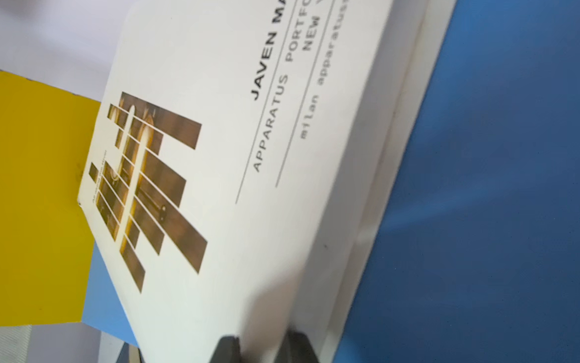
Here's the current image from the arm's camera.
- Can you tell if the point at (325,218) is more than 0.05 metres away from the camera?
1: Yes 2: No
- 1
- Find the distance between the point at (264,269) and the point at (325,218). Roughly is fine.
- 0.02 metres.
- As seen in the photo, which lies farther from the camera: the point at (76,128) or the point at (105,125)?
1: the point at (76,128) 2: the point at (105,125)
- 1
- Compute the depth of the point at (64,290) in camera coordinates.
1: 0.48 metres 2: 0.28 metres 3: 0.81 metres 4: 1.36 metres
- 2
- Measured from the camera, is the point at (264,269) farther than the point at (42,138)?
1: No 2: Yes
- 1
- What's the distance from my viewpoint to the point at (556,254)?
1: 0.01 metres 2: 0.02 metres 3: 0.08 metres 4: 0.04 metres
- 3
